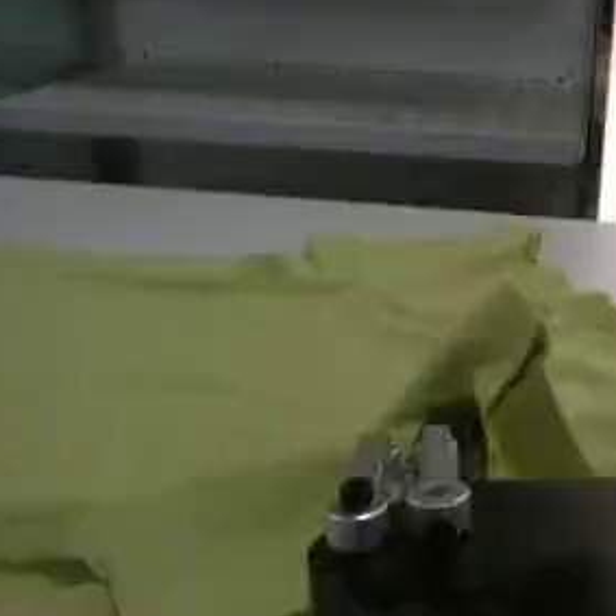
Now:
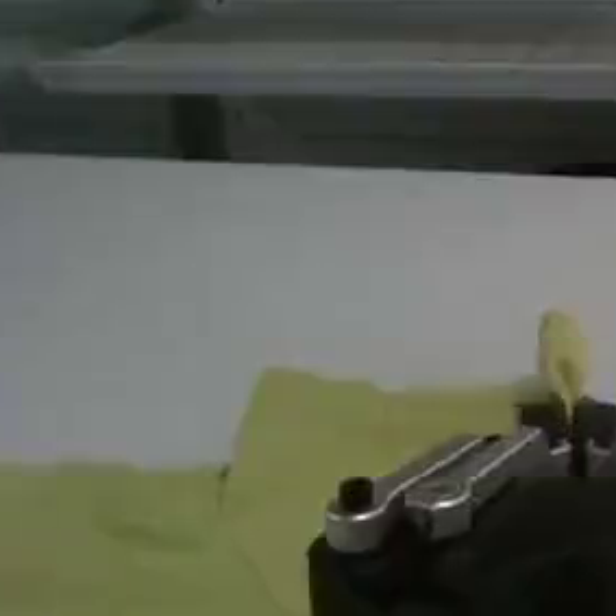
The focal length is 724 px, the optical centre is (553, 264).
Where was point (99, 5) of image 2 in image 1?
[28, 52]
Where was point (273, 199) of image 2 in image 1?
[197, 213]
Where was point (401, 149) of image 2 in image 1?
[309, 196]
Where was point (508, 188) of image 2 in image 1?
[376, 213]
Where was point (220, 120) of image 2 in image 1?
[136, 163]
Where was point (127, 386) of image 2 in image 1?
[95, 318]
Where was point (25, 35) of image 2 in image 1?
out of view
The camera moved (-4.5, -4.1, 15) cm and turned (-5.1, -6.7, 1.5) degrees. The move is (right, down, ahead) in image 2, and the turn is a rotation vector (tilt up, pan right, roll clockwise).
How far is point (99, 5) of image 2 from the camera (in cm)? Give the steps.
Same point in image 1: (28, 52)
Lens distortion: too large to triangulate
Estimated depth: about 106.2 cm
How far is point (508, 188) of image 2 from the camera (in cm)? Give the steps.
Same point in image 1: (376, 213)
Lens distortion: small
Corrected for the turn = (376, 213) rotated by (5.1, 6.7, -1.5) degrees = (460, 153)
Parallax in x = 460 - 508 = -48 px
Pixels from centre = 460 - 553 = -93 px
Depth = (focal length * move right - pixels from centre * move ahead) / parallax = (724 * (-4.5) - (-93) * 15) / (-48) = (-3258 - (-1395)) / (-48) = -1863 / (-48) = 38.8 cm
